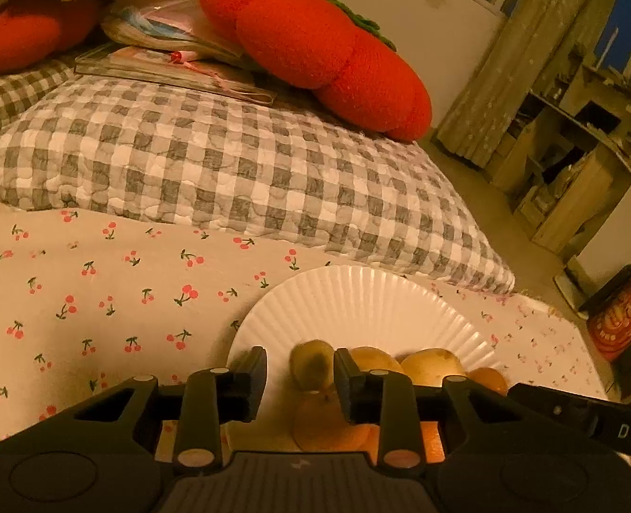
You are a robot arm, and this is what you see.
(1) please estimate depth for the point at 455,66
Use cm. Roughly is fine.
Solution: 194 cm
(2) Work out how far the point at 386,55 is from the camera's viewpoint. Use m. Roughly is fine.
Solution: 0.38 m
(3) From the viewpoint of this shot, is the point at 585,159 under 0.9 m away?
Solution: no
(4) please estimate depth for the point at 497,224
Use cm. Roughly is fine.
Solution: 165 cm
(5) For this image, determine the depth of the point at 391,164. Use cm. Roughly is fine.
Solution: 37 cm
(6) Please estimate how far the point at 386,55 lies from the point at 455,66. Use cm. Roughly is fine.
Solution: 204 cm
